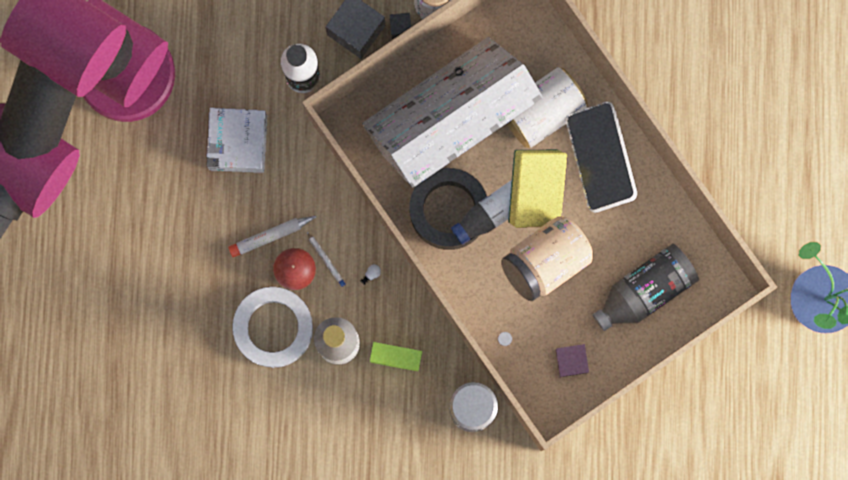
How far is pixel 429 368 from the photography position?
3.265m

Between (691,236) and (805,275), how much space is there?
0.186 m

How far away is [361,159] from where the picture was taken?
3.297 metres

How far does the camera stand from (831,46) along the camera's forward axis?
3.317 metres

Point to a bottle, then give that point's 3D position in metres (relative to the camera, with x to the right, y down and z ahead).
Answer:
(336,340), at (-0.122, 0.140, 3.115)

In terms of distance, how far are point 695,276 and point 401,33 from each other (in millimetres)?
557

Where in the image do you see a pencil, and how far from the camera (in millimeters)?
(326,260), 3275 millimeters

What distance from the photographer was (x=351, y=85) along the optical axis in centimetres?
326.6

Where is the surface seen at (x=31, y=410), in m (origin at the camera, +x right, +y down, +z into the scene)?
(-0.571, 0.248, 3.259)

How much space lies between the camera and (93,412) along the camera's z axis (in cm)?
325.9

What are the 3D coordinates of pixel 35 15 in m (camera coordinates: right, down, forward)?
(-0.489, -0.283, 2.822)

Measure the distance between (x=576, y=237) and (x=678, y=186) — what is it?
24.2 cm

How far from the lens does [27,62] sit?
2863mm

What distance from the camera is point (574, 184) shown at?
10.800 feet

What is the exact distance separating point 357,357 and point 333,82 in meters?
0.404

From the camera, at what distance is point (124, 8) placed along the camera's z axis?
10.916 ft
